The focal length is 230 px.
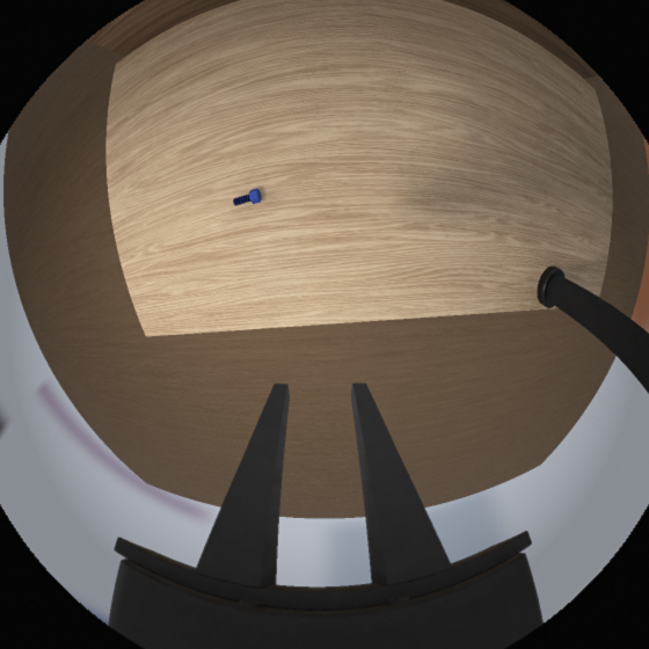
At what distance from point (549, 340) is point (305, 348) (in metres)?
2.009

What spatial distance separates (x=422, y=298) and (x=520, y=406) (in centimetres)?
242.1

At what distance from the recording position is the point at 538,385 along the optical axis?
151.8 cm

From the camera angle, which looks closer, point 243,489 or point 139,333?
point 243,489

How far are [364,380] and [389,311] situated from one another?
3.784ft

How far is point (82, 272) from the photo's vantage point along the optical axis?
3.548 ft

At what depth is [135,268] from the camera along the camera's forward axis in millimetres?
327

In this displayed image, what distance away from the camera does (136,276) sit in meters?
0.334

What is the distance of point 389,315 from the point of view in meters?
0.364

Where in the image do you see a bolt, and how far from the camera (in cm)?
[246,198], 27.1 cm

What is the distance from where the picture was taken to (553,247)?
28.1 cm

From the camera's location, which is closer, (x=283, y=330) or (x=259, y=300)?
(x=259, y=300)

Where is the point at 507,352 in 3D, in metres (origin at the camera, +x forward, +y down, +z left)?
(1.332, 0.211, -1.357)

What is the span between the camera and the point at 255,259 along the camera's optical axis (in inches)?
12.81

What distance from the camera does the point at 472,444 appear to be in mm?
1900

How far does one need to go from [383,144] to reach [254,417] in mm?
1831

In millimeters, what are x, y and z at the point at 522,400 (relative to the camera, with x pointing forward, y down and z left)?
(1603, 751, -1955)

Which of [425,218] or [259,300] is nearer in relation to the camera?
[425,218]
